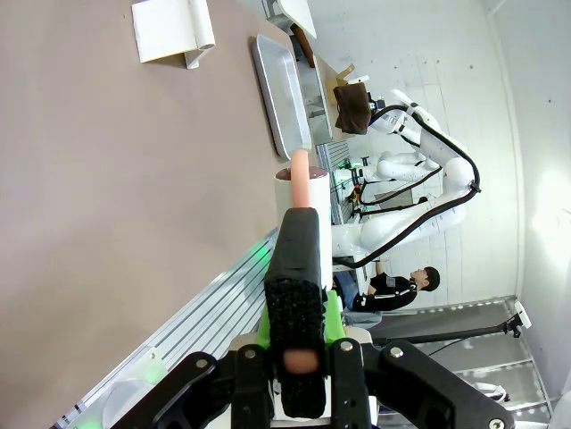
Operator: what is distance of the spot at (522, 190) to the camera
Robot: Approximately 328.3 cm
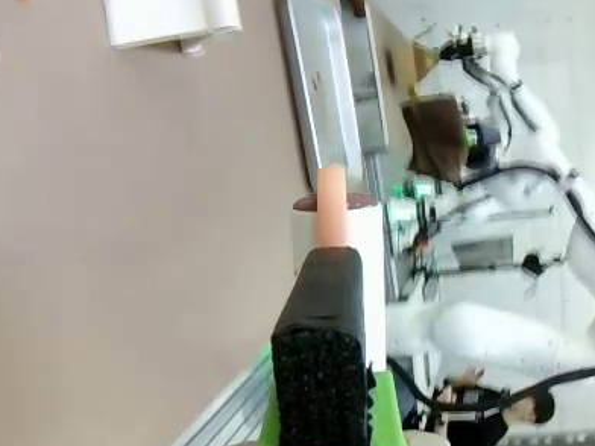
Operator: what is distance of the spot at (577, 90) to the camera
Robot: Approximately 354.2 cm
